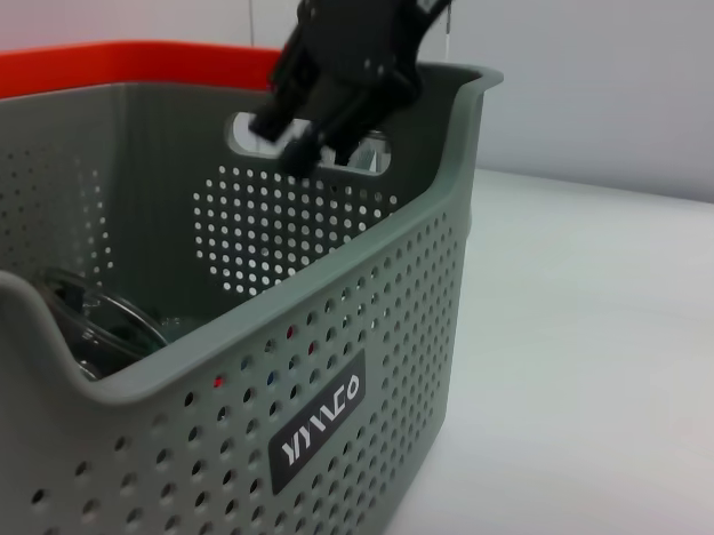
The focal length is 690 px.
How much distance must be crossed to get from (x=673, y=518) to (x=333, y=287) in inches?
9.12

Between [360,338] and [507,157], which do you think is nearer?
[360,338]

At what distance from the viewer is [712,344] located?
49.4 centimetres

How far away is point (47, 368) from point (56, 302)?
0.186 metres

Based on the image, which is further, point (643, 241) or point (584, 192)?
point (584, 192)

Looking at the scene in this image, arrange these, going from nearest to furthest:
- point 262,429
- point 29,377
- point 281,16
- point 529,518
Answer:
point 29,377, point 262,429, point 529,518, point 281,16

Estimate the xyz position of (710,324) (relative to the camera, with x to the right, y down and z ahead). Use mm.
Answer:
(261, 42, 522)

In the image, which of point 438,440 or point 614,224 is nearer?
point 438,440

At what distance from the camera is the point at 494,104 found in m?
0.903

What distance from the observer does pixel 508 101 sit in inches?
35.17

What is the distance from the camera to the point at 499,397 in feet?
1.401

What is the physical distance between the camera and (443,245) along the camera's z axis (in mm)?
307

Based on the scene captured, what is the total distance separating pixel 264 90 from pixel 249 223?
3.33 inches

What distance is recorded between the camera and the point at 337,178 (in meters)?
0.411

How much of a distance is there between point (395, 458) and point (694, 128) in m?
0.679

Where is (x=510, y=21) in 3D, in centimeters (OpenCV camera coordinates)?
(18.6, -29.9, 85.6)

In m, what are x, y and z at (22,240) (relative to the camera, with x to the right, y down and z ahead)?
(-0.187, -0.015, 0.392)

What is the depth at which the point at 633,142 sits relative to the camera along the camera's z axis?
85.0 centimetres

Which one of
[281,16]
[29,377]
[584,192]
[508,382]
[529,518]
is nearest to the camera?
[29,377]

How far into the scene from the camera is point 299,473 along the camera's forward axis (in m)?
0.222

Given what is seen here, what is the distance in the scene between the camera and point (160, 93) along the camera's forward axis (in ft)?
1.420

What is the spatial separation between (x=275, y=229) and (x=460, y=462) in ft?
0.591

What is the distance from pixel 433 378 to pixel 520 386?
12.1 cm
